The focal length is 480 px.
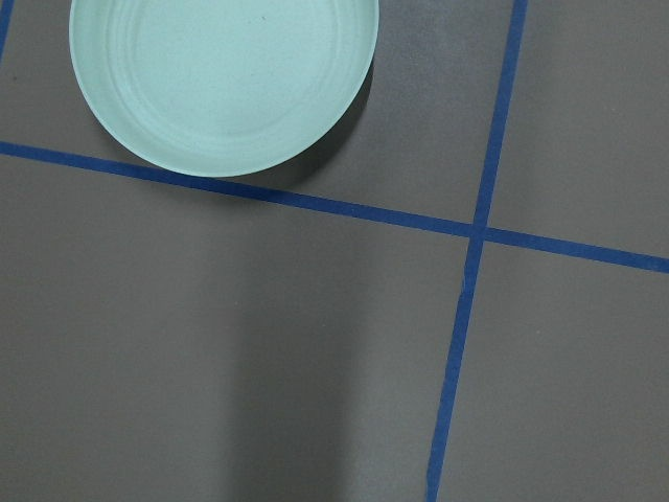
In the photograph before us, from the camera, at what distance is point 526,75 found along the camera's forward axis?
0.35m

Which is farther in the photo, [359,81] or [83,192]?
[83,192]

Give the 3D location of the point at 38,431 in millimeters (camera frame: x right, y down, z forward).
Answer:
(-233, 143, 378)

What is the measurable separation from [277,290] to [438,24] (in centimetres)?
23.2

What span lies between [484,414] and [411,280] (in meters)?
0.11

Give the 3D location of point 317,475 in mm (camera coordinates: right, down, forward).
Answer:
(-13, 168, 357)

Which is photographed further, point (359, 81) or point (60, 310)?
point (60, 310)

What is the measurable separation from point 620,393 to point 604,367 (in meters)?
0.02

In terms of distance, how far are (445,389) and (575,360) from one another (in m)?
0.09

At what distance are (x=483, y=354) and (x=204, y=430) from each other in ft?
0.71

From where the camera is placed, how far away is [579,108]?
348 millimetres

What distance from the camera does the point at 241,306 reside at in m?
0.37

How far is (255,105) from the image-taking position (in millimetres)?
364

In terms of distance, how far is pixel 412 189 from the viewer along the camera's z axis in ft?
1.17

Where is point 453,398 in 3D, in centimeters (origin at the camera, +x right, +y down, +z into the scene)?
(8.6, 10.9, 35.0)

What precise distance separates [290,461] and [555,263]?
243 mm

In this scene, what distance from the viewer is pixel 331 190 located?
0.36 m

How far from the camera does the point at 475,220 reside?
1.155 feet

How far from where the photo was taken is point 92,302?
37.7 centimetres

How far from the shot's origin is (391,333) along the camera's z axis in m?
0.36

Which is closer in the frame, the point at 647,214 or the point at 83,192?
the point at 647,214
